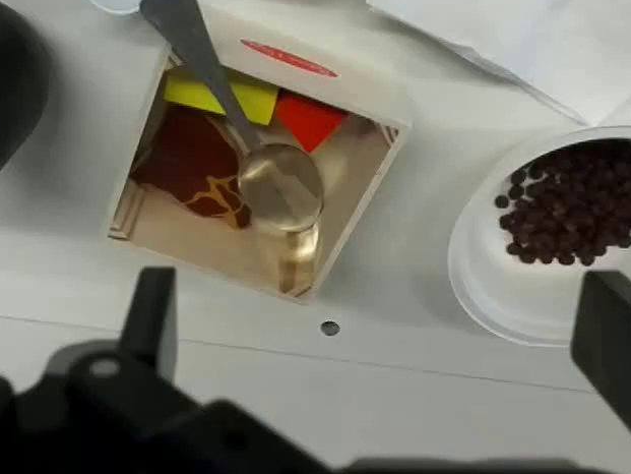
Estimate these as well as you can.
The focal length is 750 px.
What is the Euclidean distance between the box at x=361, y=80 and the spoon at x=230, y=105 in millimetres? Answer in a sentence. They're about 78 millimeters apart.
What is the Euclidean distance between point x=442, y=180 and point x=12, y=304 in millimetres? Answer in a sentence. They're about 316 millimeters apart.
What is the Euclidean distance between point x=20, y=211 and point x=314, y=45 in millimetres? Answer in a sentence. They're about 224 millimeters apart.
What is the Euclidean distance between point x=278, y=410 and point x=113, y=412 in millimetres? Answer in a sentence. They're about 439 millimeters apart.
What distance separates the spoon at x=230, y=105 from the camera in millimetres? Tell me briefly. Approximately 380 millimeters.
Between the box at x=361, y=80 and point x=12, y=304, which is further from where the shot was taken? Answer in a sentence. Point x=12, y=304 lies farther out.
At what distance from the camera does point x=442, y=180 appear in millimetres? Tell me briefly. 477 millimeters.
